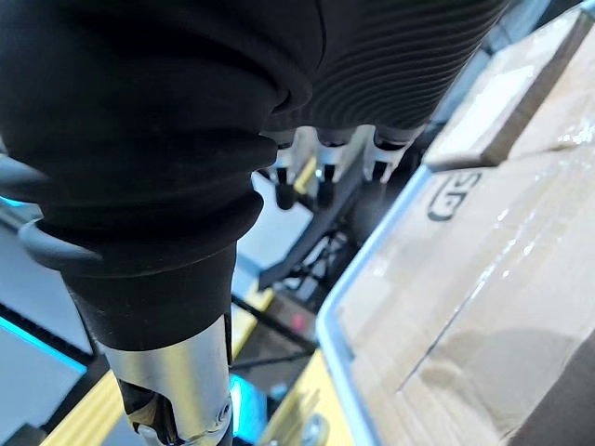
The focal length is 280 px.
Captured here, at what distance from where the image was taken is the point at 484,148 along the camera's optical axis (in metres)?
0.266

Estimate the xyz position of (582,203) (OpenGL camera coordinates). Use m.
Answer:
(0.171, 0.019, -0.164)

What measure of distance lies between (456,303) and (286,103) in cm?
19.1

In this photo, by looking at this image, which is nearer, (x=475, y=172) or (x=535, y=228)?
(x=535, y=228)

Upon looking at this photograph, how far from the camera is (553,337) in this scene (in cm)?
13.9

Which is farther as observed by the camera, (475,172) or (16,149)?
(475,172)

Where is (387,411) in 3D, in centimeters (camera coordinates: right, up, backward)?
(6.5, -11.8, -19.2)

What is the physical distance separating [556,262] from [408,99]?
15.0 cm

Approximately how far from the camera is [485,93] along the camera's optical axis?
1.096 ft

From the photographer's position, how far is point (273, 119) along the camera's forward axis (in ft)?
0.294

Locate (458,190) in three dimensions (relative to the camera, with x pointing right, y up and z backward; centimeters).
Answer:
(17.1, 4.7, -28.9)

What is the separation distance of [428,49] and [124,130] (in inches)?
2.56

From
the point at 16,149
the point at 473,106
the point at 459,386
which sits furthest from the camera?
the point at 473,106

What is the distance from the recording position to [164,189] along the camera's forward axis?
0.049 m

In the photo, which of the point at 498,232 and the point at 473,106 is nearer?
the point at 498,232

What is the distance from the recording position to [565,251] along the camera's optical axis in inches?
6.19

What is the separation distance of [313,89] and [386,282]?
25.8 cm

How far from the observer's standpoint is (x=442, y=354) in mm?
181

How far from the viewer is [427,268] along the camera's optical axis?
0.818ft

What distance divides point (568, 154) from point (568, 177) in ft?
0.075

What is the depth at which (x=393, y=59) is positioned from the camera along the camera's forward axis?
0.065 metres

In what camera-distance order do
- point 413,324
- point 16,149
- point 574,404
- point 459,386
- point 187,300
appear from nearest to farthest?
point 16,149
point 187,300
point 574,404
point 459,386
point 413,324

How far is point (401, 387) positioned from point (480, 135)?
257mm
